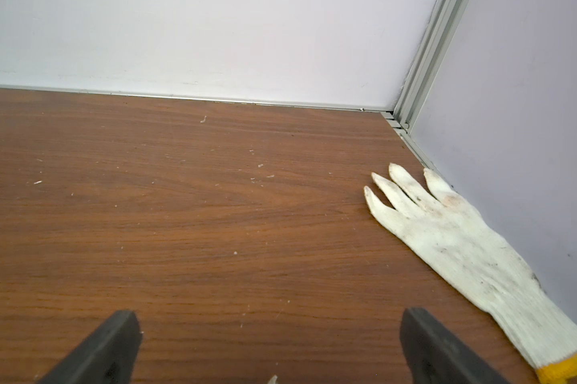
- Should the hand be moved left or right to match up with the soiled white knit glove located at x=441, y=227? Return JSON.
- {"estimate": "right"}
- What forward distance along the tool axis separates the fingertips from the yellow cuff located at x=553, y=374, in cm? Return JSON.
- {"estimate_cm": 4.4}
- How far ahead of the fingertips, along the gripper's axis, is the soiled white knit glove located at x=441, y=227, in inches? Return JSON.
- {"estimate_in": 6.5}
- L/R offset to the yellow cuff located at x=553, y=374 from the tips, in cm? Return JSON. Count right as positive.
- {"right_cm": 20.4}
